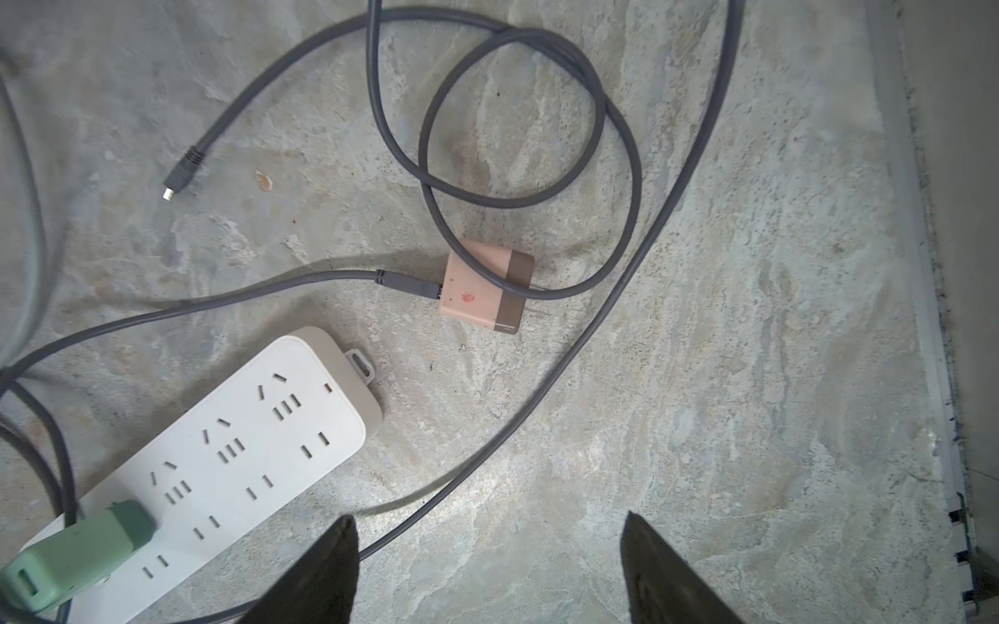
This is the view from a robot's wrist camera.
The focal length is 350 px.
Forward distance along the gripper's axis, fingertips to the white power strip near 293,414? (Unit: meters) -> That'd be 0.092 m.
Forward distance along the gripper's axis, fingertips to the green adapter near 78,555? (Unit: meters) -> That'd be 0.044 m.
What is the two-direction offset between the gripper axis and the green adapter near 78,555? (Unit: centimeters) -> To center the green adapter near 78,555 on the tool axis, the gripper moves 20.3 cm to the left and 8.2 cm down.
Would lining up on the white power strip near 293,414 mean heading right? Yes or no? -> no
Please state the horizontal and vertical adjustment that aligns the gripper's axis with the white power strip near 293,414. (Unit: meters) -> Shift 0.108 m to the left and 0.038 m down.
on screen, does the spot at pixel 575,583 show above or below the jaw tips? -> The spot at pixel 575,583 appears below the jaw tips in the photo.
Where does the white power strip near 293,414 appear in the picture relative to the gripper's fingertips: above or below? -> In the picture, the white power strip near 293,414 is above the gripper's fingertips.
